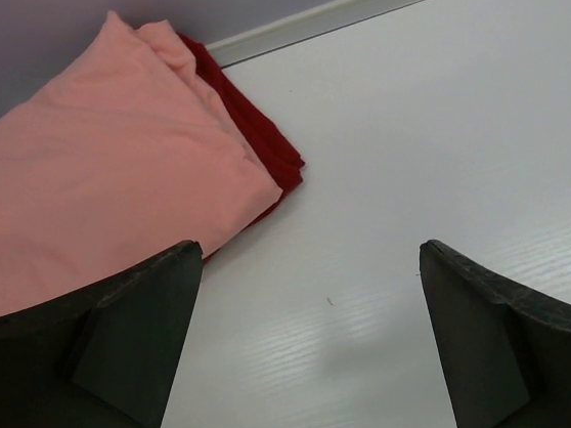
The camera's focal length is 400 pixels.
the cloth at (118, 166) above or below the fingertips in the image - above
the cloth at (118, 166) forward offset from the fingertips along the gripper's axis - 129 millimeters
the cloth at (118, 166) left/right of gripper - left
